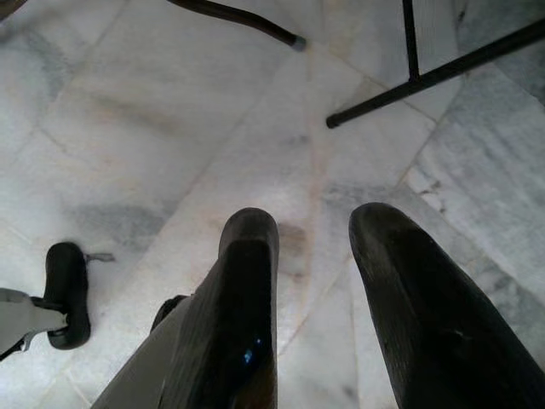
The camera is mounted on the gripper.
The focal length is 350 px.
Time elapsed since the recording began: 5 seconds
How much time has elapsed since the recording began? The elapsed time since the recording began is 5 seconds.
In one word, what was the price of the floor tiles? Unknown
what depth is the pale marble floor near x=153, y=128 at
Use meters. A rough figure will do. 0.64
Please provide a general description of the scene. The camera looks down at a floor of pale, veined stone tiles, with two dark gripper fingers reaching in from the bottom edge. Dark, slender legs that appear to belong to furniture enter from the top. At the lower left, there is a black and grey object standing on the floor.
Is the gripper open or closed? It is open.
